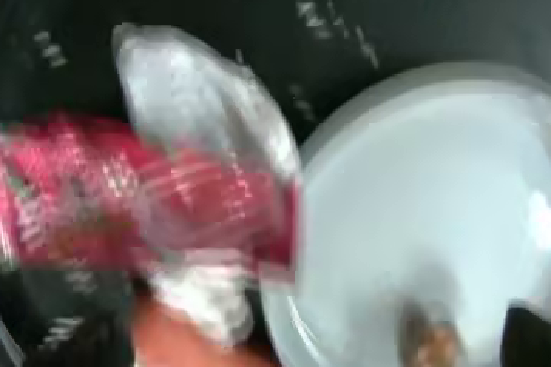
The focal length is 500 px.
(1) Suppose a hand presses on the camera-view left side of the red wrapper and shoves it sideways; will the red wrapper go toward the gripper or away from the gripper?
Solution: Toward the gripper
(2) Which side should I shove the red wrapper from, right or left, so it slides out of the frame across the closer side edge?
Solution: Right
